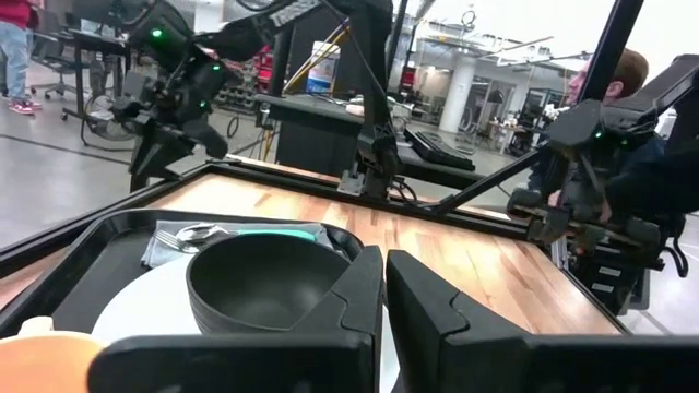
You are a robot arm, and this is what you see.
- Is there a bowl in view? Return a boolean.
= true
